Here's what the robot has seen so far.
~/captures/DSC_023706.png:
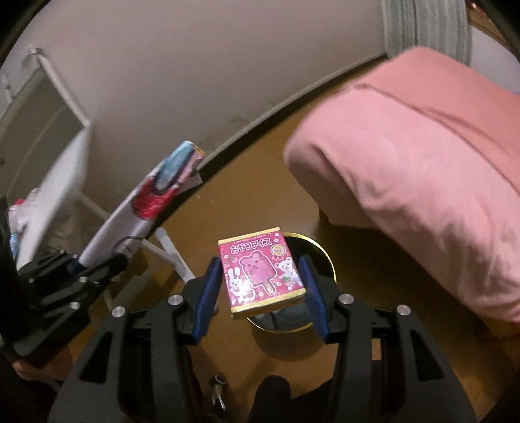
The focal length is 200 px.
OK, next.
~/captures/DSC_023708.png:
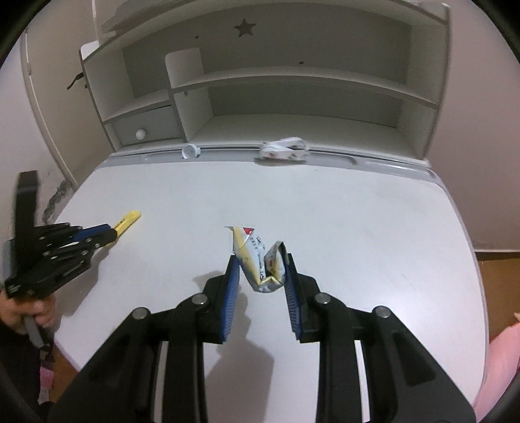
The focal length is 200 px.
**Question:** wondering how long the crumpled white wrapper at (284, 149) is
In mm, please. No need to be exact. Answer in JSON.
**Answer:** {"result_mm": 76}

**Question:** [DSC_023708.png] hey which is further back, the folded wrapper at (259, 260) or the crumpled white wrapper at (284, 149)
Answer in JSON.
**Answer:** {"result": "crumpled white wrapper"}

